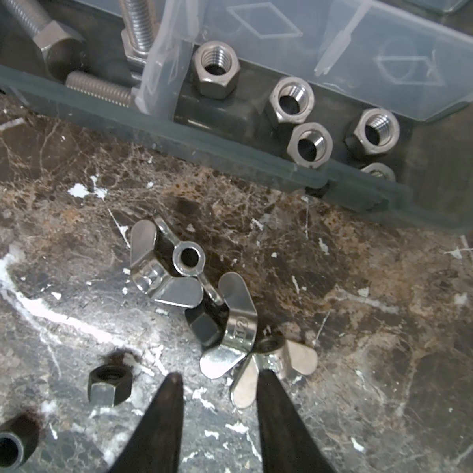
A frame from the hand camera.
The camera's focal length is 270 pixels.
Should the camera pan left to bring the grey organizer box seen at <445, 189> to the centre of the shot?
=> No.
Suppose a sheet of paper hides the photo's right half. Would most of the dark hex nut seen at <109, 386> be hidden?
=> No.
